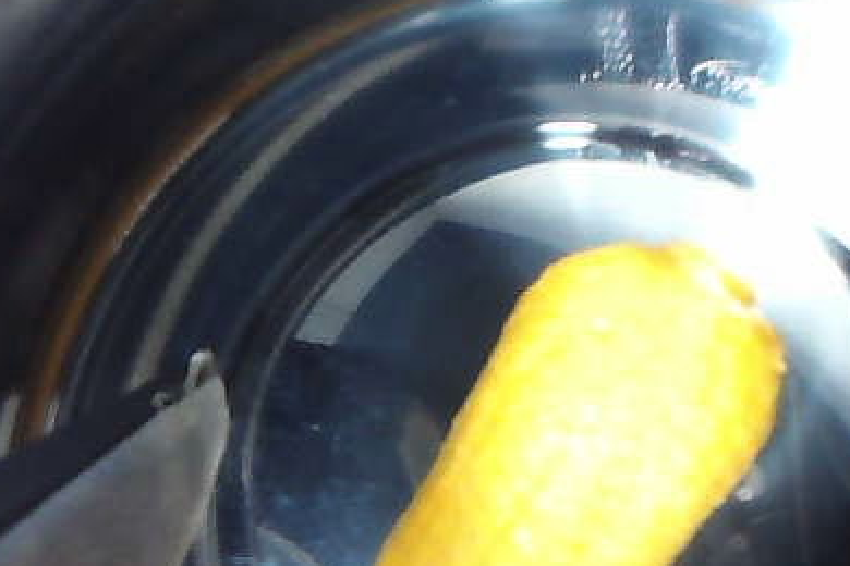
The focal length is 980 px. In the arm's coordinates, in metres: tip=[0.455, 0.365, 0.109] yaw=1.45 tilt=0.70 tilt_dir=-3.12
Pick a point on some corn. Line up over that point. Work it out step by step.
Corn: at (615, 414)
Spot straight below the gripper: (548, 382)
Offset right in the image: about 0.010 m
Offset up in the image: about -0.004 m
Image right, in the arm's axes = (cos(yaw), sin(yaw)) = (cos(1.45), sin(1.45)) = (0.121, 0.993)
Image up, in the arm's axes = (-sin(yaw), cos(yaw)) = (-0.993, 0.121)
Move = offset right * image right + offset up * image up = 0.010 * (0.121, 0.993) + (-0.004) * (-0.993, 0.121) = (0.005, 0.009) m
Goal = tip + move = (0.455, 0.365) + (0.005, 0.009) = (0.460, 0.374) m
Distance to move = sqrt(0.005^2 + 0.009^2) = 0.010 m
Lined up before the move (within 0.02 m)? 0.010 < 0.02, so yes
